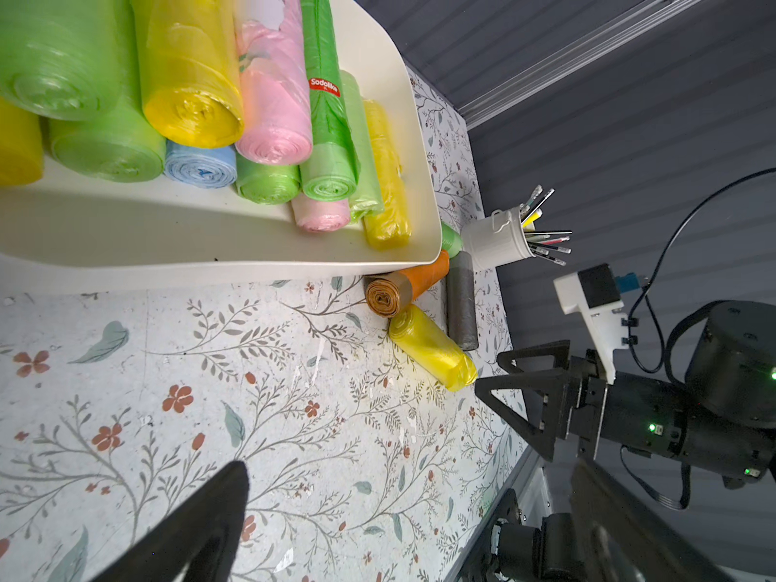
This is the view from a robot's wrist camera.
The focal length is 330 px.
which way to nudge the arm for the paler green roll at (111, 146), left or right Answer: Left.
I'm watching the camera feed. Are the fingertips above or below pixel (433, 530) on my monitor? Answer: Above.
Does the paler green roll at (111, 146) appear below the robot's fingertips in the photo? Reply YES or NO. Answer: NO.
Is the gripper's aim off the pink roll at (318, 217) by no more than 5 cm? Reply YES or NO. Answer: NO.
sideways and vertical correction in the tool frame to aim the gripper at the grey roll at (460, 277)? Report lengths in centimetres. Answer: Right 8.5 cm and down 12.6 cm.
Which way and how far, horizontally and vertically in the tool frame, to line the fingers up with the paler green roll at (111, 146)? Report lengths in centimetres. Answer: Left 15.2 cm and up 7.4 cm.
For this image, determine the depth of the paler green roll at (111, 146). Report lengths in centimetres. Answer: 16.8 cm.
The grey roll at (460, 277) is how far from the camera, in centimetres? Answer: 51.1 cm.
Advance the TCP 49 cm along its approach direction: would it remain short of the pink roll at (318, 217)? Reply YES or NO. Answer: NO.
